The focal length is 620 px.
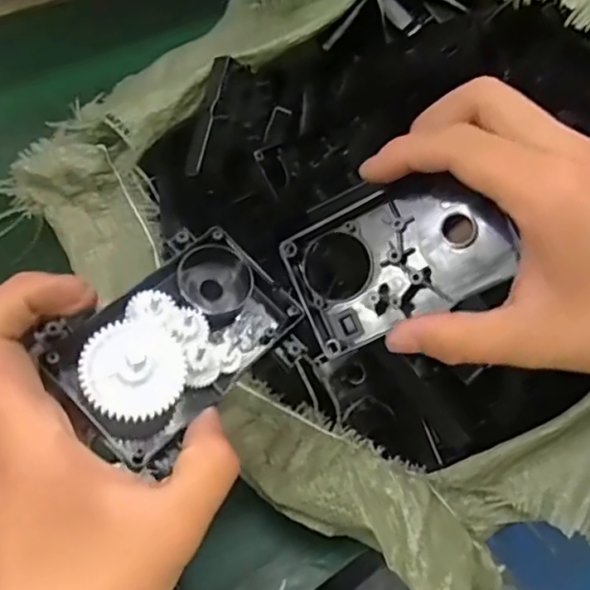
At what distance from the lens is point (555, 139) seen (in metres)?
0.239

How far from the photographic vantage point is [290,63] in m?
0.600

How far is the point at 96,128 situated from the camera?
1.671ft

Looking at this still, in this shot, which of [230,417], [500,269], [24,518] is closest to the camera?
[24,518]

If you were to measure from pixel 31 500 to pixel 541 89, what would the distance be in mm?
407

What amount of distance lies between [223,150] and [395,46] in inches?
7.15

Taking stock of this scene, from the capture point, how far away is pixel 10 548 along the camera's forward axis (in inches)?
7.98

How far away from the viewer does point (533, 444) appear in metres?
0.391

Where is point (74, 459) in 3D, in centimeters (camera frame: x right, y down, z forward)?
(-7.4, 5.5, 20.9)

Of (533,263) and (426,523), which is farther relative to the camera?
(426,523)

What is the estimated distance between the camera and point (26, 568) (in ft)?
0.661

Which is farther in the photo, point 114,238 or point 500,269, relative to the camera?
point 114,238

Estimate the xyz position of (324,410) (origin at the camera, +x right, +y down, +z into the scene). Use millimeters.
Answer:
(20, 80, 431)

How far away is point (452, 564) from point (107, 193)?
383 millimetres

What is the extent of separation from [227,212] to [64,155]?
0.138m

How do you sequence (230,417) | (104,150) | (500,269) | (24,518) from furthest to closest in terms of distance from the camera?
(104,150), (230,417), (500,269), (24,518)

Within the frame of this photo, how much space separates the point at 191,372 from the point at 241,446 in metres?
0.185

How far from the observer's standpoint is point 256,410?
443 mm

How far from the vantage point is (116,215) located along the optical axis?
1.723 ft

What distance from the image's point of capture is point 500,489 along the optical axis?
1.366 feet

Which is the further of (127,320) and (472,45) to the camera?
(472,45)

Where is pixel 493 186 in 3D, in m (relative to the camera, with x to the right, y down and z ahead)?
(0.074, -0.040, 0.231)

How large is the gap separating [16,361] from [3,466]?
0.034 m
